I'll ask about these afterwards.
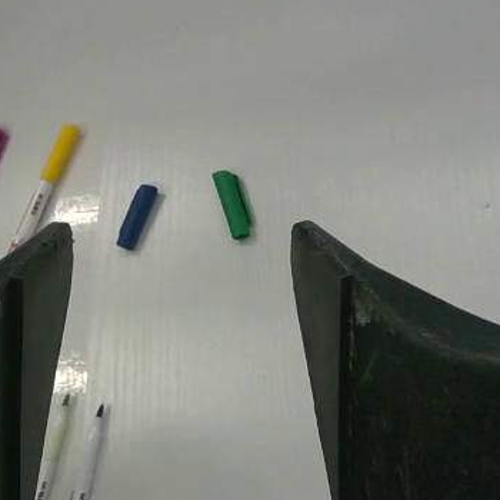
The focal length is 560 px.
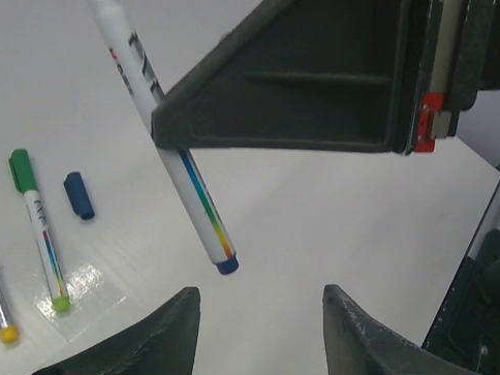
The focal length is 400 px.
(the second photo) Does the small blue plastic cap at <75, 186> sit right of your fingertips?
no

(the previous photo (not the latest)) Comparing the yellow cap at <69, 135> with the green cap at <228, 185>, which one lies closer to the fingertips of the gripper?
green cap

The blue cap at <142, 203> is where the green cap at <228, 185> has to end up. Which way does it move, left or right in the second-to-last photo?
left

